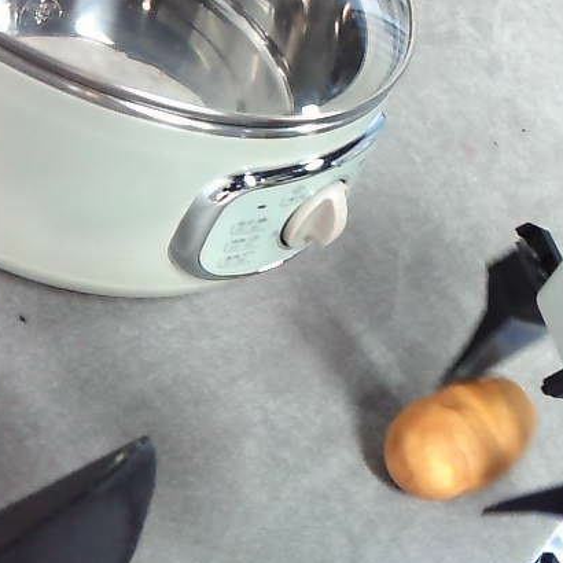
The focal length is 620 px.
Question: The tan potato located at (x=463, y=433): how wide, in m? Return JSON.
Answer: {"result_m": 0.056}

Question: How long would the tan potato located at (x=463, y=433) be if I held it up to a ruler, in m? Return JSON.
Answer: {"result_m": 0.092}

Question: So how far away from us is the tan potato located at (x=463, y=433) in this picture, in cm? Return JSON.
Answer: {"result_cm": 32.8}

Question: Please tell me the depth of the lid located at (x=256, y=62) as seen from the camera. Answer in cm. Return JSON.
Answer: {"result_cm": 38.3}

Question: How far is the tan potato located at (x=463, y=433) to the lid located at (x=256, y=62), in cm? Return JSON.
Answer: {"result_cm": 25.4}

